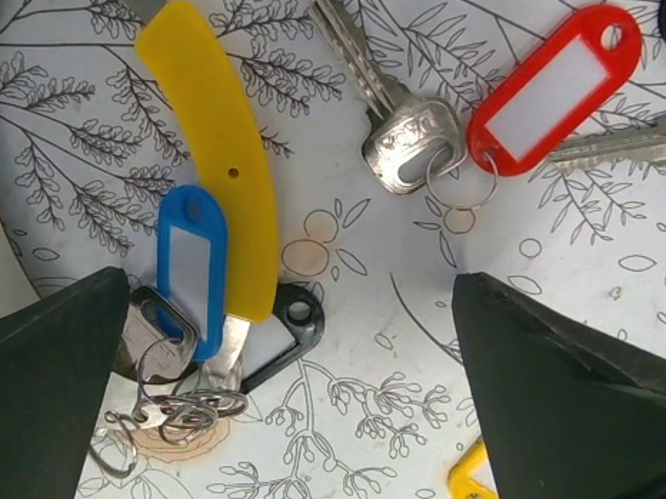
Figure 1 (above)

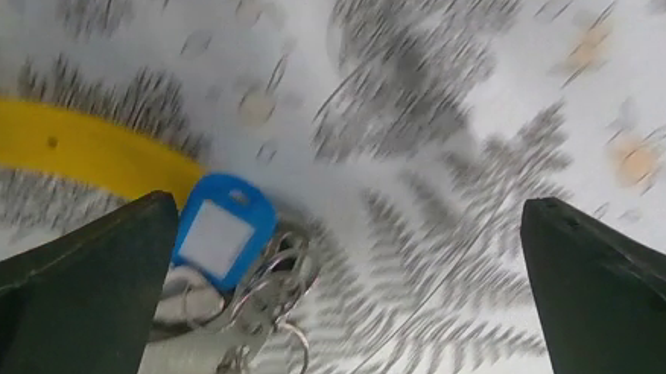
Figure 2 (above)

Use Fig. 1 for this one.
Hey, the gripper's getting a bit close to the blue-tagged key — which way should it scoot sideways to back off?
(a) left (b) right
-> b
